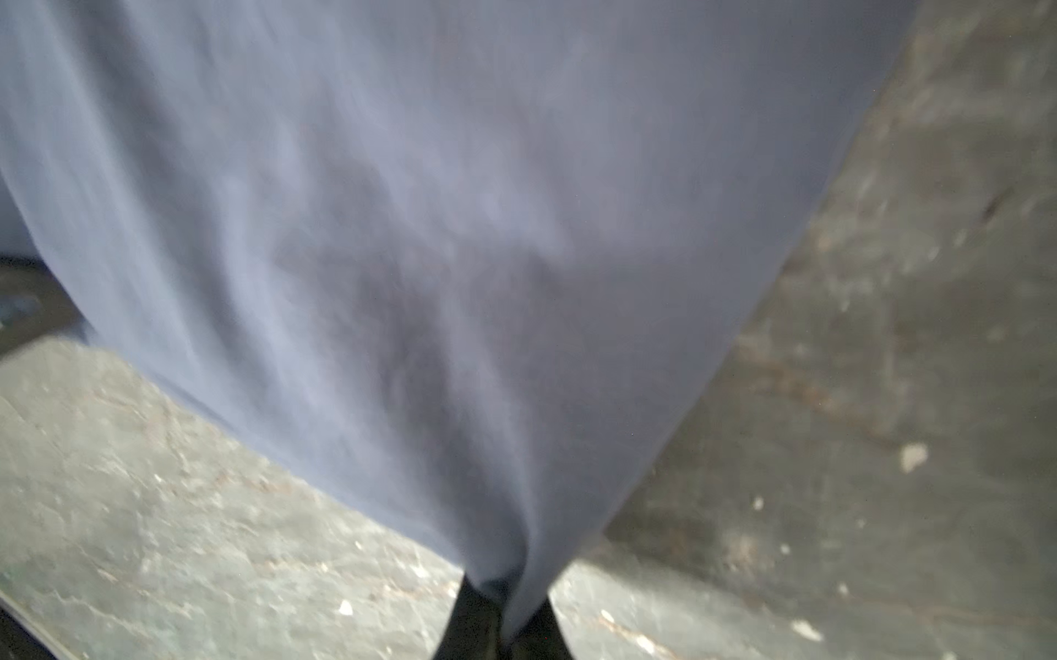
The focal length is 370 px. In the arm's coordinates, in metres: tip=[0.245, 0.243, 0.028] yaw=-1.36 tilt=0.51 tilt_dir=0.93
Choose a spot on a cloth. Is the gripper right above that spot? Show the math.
Cloth: at (431, 232)
Going straight down, the gripper lands at: (529, 499)
Gap right in the image ≈ -0.021 m
Gap up in the image ≈ 0.073 m
Image right, in the arm's axes = (cos(yaw), sin(yaw)) = (cos(-1.36), sin(-1.36)) = (0.209, -0.978)
Image up, in the arm's axes = (-sin(yaw), cos(yaw)) = (0.978, 0.209)
Move = gap right · image right + gap up · image up = -0.021 · (0.209, -0.978) + 0.073 · (0.978, 0.209) = (0.067, 0.036) m
Target = tip + move = (0.245, 0.243) + (0.067, 0.036) = (0.312, 0.279) m
Length of the move = √(0.067² + 0.036²) = 0.076 m
Lined up (within 0.02 m)? 0.076 ≥ 0.02, so no
